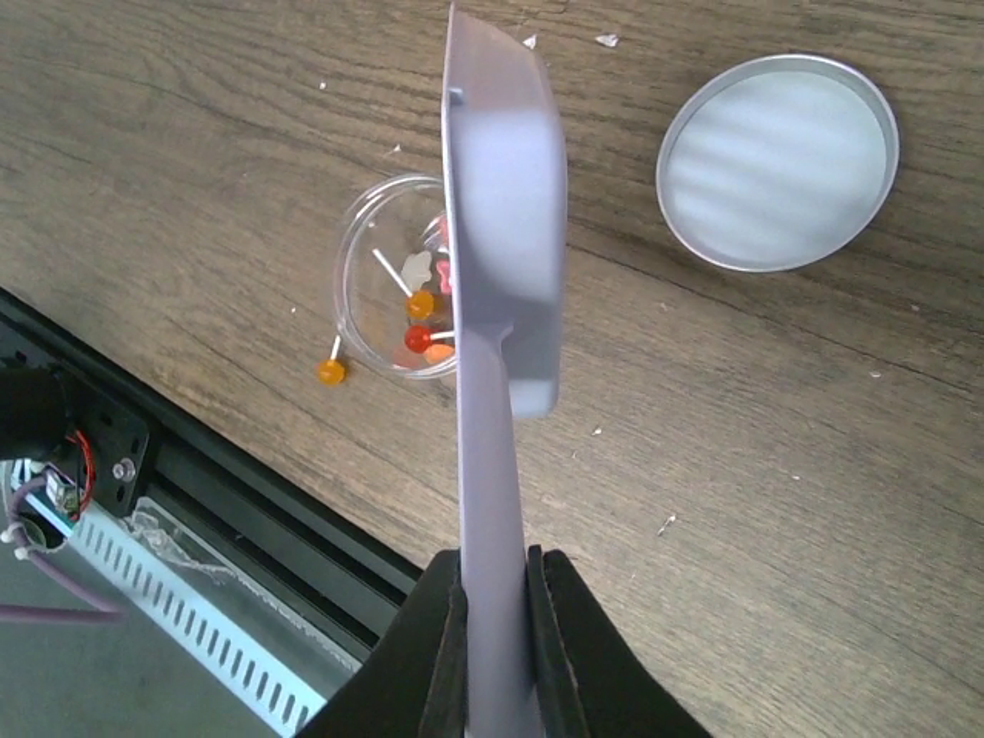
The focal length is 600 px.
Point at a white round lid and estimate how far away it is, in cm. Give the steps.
Position in the image: (777, 165)
Endpoints: (777, 57), (777, 269)
Span in the image = 269 - 57 = 212 px
True span ≈ 8.5 cm
Distance = focal length * true span / span in the image = 600 * 8.5 / 212 = 24.1 cm
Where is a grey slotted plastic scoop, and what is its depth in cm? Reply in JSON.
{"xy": [500, 119], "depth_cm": 11.2}
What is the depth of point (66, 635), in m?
0.423
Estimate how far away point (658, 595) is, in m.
0.257
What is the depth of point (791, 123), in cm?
23.7
